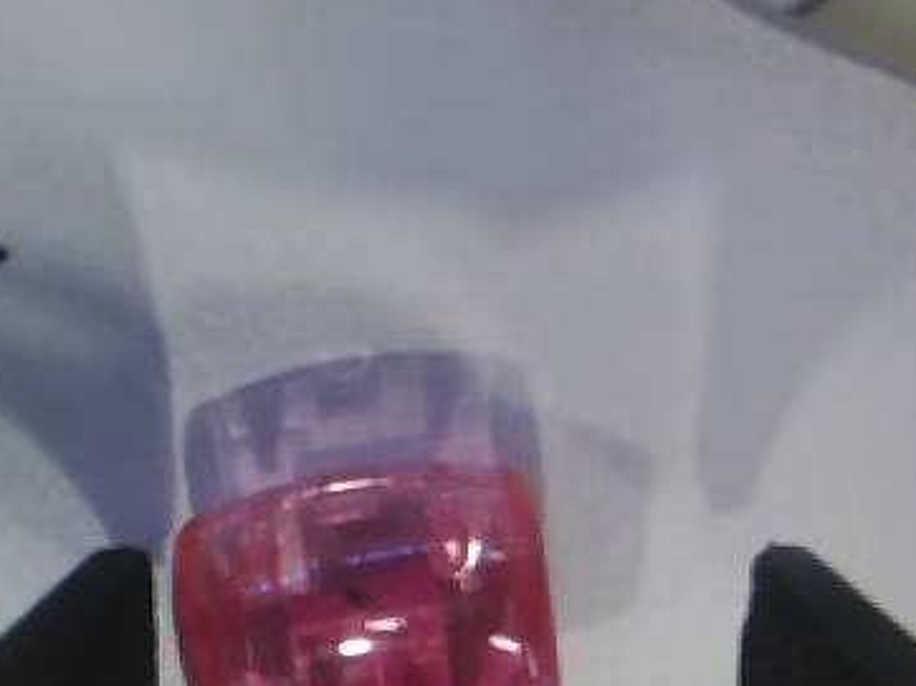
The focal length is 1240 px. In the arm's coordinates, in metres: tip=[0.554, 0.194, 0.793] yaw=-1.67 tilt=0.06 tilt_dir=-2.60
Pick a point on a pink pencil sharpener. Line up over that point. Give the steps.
Pink pencil sharpener: at (363, 593)
Where the gripper would land: (453, 635)
Error right in the image ~ -0.009 m
Error up in the image ~ 0.005 m
Image right, in the arm's axes = (cos(yaw), sin(yaw)) = (cos(-1.67), sin(-1.67)) = (-0.099, -0.995)
Image up, in the arm's axes = (-sin(yaw), cos(yaw)) = (0.995, -0.099)
Move = error right * image right + error up * image up = -0.009 * (-0.099, -0.995) + 0.005 * (0.995, -0.099) = (0.006, 0.008) m
Goal = tip + move = (0.554, 0.194) + (0.006, 0.008) = (0.560, 0.202) m
Distance to move = sqrt(0.006**2 + 0.008**2) = 0.010 m
Lined up already (within 0.02 m)? 0.010 < 0.02, so yes
